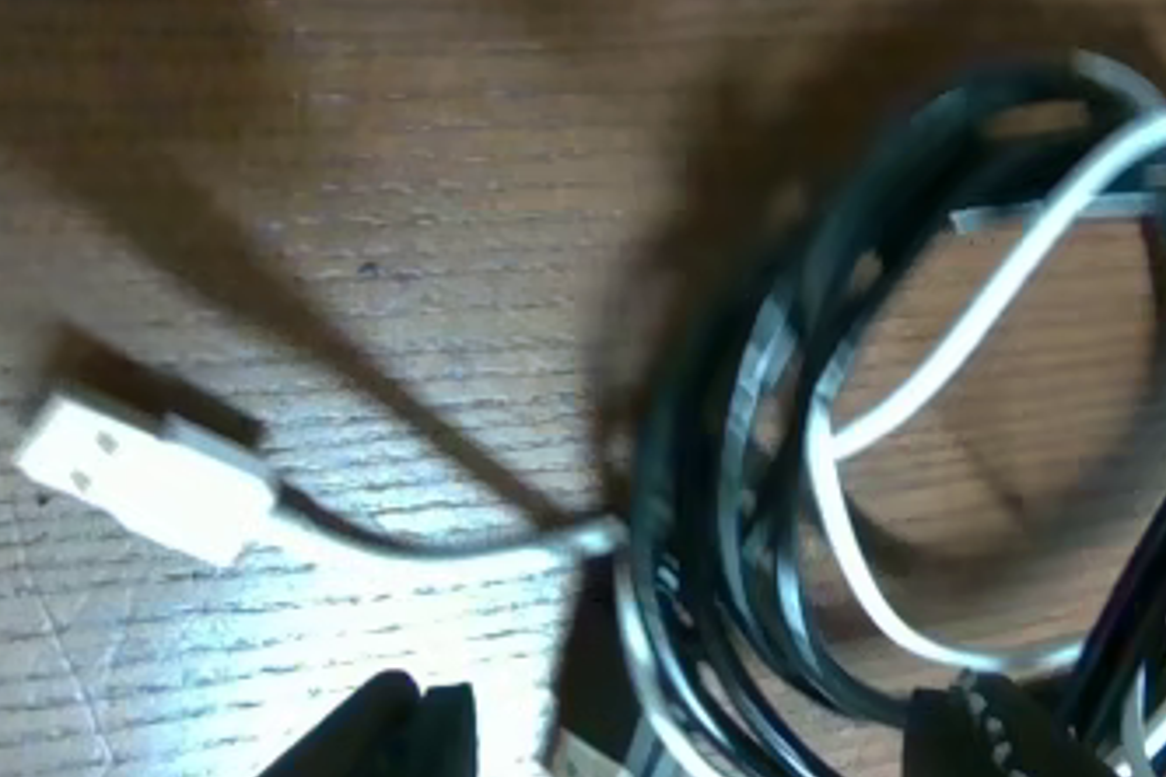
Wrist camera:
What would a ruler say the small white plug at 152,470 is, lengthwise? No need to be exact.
30 millimetres
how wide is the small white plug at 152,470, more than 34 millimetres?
no
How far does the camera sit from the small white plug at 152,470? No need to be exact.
139 millimetres
